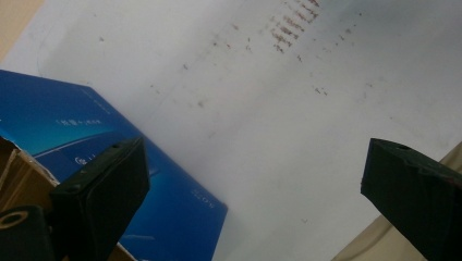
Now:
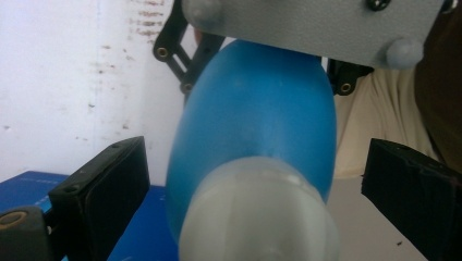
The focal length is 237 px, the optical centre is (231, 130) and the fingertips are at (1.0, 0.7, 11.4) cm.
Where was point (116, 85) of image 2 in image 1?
[219, 63]
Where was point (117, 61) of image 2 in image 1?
[235, 44]
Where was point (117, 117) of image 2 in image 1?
[199, 91]
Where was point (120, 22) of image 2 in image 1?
[262, 14]
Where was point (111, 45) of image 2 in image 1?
[240, 28]
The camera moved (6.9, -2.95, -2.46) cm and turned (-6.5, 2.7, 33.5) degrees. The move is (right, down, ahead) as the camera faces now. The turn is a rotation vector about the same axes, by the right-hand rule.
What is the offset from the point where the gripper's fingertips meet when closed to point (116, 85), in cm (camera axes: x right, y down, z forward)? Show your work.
In image 1: (219, 63)
Lens distortion: small
Corrected for the turn = (219, 63) rotated by (6.5, -2.7, -33.5) degrees = (163, 56)
Disparity in x = 163 − 116 = 47 px
Pixels from centre = 163 − 231 = -68 px
Depth = (focal length × move right − pixels from centre × move ahead) ÷ disparity = (237 × 6.9 − (-68) × (-2.46)) ÷ 47 = (1635.3 − 167.28) ÷ 47 = 1468.02 ÷ 47 = 31.2 cm
Right of the camera = (x − centre x) × depth ÷ focal length = (116 − 231) × 31.2 ÷ 237 = -15.1 cm
Down from the camera = (y − centre y) × depth ÷ focal length = (85 − 130) × 31.2 ÷ 237 = -5.9 cm
Offset = (right, down, depth) − fingertips = (-15.1, -5.9, 31.2) − (1.0, 0.7, 11.4) = (-16.1, -6.6, 19.8) cm
Would the fingertips close on that exact spot? no
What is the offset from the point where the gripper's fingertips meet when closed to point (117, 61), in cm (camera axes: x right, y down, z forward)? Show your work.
In image 1: (235, 44)
Lens distortion: small
Corrected for the turn = (235, 44) rotated by (6.5, -2.7, -33.5) degrees = (166, 29)
Disparity in x = 166 − 117 = 49 px
Pixels from centre = 166 − 231 = -65 px
Depth = (focal length × move right − pixels from centre × move ahead) ÷ disparity = (237 × 6.9 − (-65) × (-2.46)) ÷ 49 = (1635.3 − 159.9) ÷ 49 = 1475.4 ÷ 49 = 30.1 cm
Right of the camera = (x − centre x) × depth ÷ focal length = (117 − 231) × 30.1 ÷ 237 = -14.5 cm
Down from the camera = (y − centre y) × depth ÷ focal length = (61 − 130) × 30.1 ÷ 237 = -8.8 cm
Offset = (right, down, depth) − fingertips = (-14.5, -8.8, 30.1) − (1.0, 0.7, 11.4) = (-15.5, -9.5, 18.7) cm
Would the fingertips close on that exact spot? no
